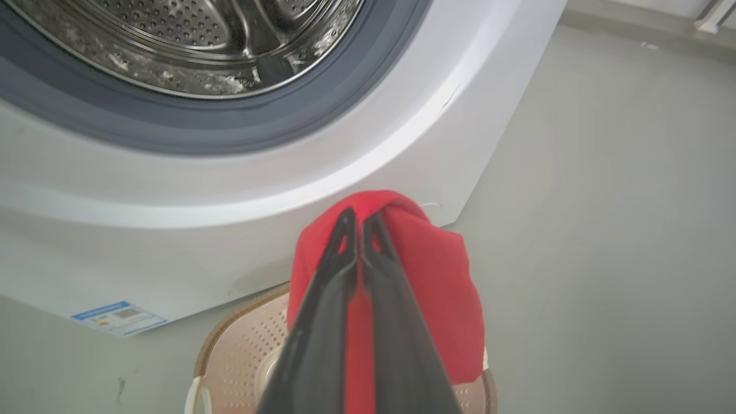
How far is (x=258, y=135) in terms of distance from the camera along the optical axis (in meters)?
0.284

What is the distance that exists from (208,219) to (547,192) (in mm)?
655

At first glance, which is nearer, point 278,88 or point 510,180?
point 278,88

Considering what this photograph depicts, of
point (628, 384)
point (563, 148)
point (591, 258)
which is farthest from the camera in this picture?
point (563, 148)

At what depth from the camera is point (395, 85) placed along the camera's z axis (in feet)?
0.957

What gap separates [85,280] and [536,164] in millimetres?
832

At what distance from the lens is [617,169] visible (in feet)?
2.172

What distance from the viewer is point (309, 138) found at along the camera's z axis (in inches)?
11.81

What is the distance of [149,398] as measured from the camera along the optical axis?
16.10 inches

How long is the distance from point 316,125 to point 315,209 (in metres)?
0.119

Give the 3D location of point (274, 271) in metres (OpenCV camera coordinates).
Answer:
(-0.146, 0.115, 0.458)

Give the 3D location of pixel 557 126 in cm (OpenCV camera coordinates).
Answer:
(51.2, -19.5, 74.9)

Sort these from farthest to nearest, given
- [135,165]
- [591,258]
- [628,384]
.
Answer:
1. [591,258]
2. [628,384]
3. [135,165]

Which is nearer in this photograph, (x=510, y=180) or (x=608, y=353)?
(x=608, y=353)

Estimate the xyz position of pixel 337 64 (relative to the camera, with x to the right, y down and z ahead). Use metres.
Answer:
(-0.026, -0.128, 0.270)

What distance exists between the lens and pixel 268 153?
0.299 m

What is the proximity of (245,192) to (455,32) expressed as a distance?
0.271 meters

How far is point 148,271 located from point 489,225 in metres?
0.567

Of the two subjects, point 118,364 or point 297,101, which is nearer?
point 297,101

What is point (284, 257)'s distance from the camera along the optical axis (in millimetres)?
437

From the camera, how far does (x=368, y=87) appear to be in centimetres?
27.9

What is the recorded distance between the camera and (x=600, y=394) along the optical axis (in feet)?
1.350

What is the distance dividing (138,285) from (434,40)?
0.457 meters
